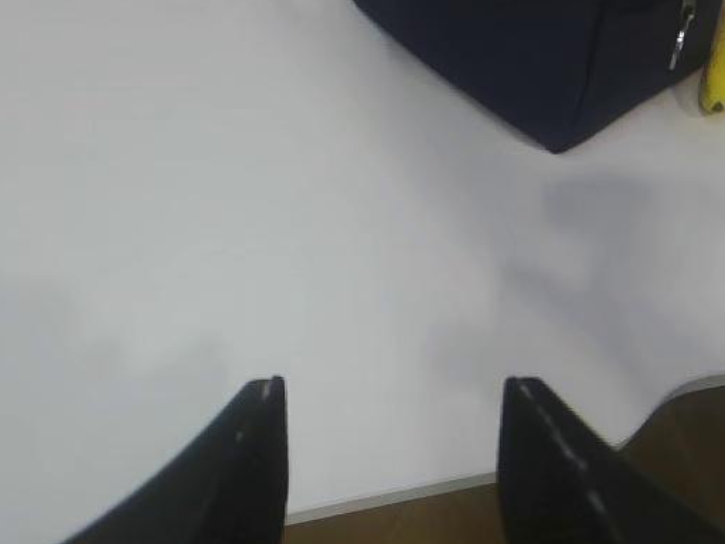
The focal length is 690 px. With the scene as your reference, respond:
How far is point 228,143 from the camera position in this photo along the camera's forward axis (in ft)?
1.164

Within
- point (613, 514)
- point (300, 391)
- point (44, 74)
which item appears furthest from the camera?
point (44, 74)

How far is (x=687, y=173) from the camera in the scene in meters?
0.341

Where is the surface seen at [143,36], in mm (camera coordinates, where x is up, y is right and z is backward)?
(137, -127, -405)

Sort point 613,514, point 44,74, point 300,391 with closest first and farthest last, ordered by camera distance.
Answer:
point 613,514 → point 300,391 → point 44,74

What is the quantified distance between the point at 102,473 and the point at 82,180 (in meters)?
0.148

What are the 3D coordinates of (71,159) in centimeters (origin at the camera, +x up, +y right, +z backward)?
(5.6, -14.4, -34.9)

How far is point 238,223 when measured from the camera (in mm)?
326

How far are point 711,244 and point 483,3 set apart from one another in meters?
0.153

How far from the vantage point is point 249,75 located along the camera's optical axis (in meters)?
0.385

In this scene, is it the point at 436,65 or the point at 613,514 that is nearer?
the point at 613,514

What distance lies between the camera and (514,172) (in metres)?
0.342

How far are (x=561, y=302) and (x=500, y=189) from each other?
6.8cm

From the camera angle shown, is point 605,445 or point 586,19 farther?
point 586,19

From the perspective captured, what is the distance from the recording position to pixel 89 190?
0.338 m

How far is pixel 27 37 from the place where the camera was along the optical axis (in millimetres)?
405

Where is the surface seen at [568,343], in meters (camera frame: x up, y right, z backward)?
(-0.029, 0.085, -0.287)

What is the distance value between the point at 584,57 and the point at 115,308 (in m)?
0.227

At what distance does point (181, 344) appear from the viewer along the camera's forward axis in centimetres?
29.0

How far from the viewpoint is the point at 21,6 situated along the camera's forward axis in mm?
423

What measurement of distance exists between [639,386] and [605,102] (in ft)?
0.444

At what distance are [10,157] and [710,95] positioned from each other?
353 mm

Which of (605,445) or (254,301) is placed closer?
(605,445)
